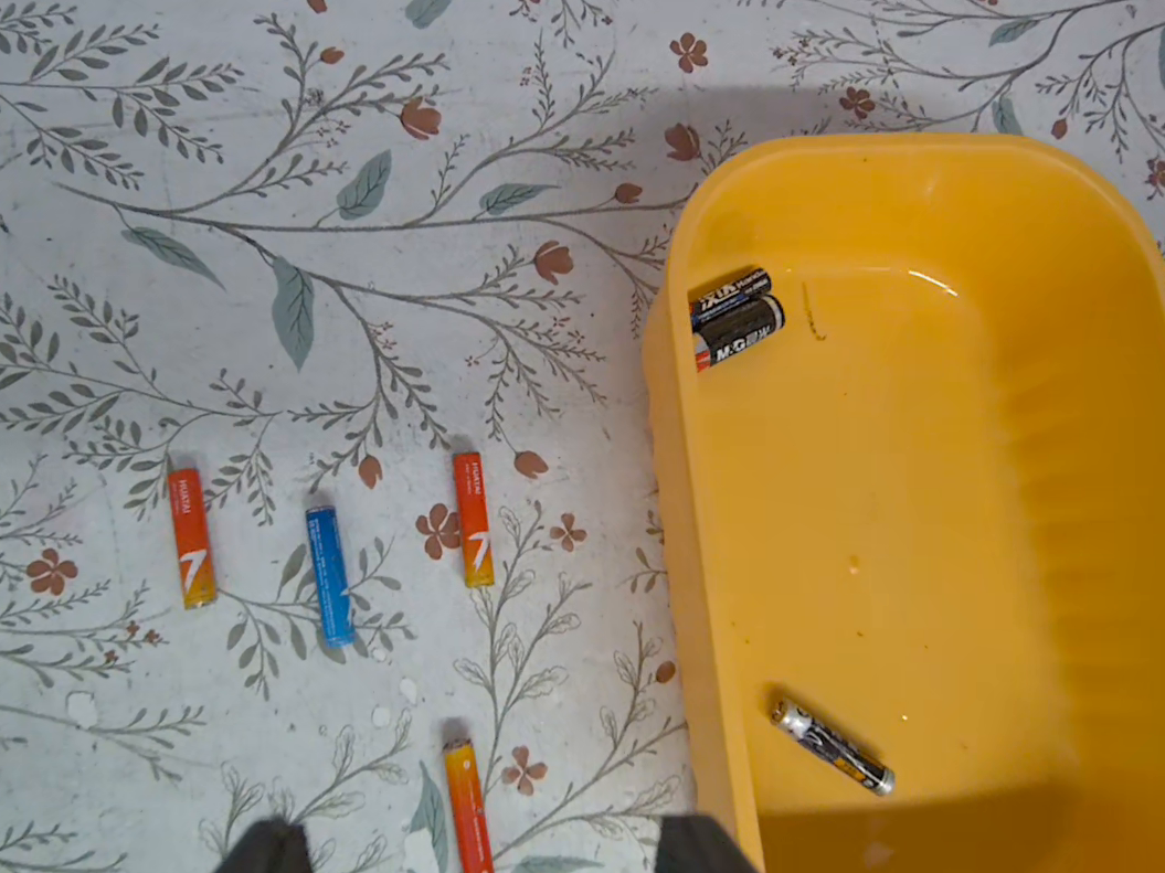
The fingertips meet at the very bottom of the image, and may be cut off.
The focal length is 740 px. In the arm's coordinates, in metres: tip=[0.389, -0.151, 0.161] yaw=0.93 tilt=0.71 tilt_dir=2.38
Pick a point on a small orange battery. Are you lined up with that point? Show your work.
Small orange battery: at (468, 809)
Spot straight below the gripper: (456, 716)
Error right in the picture ≈ 0.004 m
Error up in the picture ≈ -0.025 m
Picture right, in the arm's axes = (cos(yaw), sin(yaw)) = (cos(0.93), sin(0.93)) = (0.598, 0.802)
Picture up, in the arm's axes = (-sin(yaw), cos(yaw)) = (-0.802, 0.598)
Move = error right · picture right + error up · picture up = 0.004 · (0.598, 0.802) + (-0.025) · (-0.802, 0.598) = (0.022, -0.012) m
Target = tip + move = (0.389, -0.151) + (0.022, -0.012) = (0.411, -0.163) m
Length of the move = √(0.022² + (-0.012)²) = 0.025 m
Lined up (within 0.02 m)? 0.025 ≥ 0.02, so no
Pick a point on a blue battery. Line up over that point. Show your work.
Blue battery: at (336, 611)
Spot straight below the gripper: (456, 716)
Error right in the picture ≈ -0.038 m
Error up in the picture ≈ 0.031 m
Picture right, in the arm's axes = (cos(yaw), sin(yaw)) = (cos(0.93), sin(0.93)) = (0.598, 0.802)
Picture up, in the arm's axes = (-sin(yaw), cos(yaw)) = (-0.802, 0.598)
Move = error right · picture right + error up · picture up = -0.038 · (0.598, 0.802) + 0.031 · (-0.802, 0.598) = (-0.048, -0.012) m
Target = tip + move = (0.389, -0.151) + (-0.048, -0.012) = (0.341, -0.163) m
Length of the move = √((-0.048)² + (-0.012)²) = 0.049 m
Lined up before the move (within 0.02 m)? 0.049 ≥ 0.02, so no
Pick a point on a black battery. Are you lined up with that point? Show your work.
Black battery: at (748, 321)
Spot straight below the gripper: (456, 716)
Error right in the picture ≈ 0.104 m
Error up in the picture ≈ 0.127 m
Picture right, in the arm's axes = (cos(yaw), sin(yaw)) = (cos(0.93), sin(0.93)) = (0.598, 0.802)
Picture up, in the arm's axes = (-sin(yaw), cos(yaw)) = (-0.802, 0.598)
Move = error right · picture right + error up · picture up = 0.104 · (0.598, 0.802) + 0.127 · (-0.802, 0.598) = (-0.040, 0.159) m
Target = tip + move = (0.389, -0.151) + (-0.040, 0.159) = (0.349, 0.008) m
Length of the move = √((-0.040)² + 0.159²) = 0.164 m
Lined up (within 0.02 m)? 0.164 ≥ 0.02, so no
